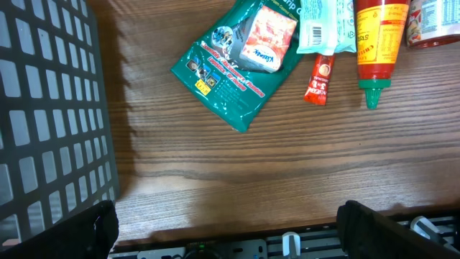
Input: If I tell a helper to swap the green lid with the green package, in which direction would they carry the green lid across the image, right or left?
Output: left
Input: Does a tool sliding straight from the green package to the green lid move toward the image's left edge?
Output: no
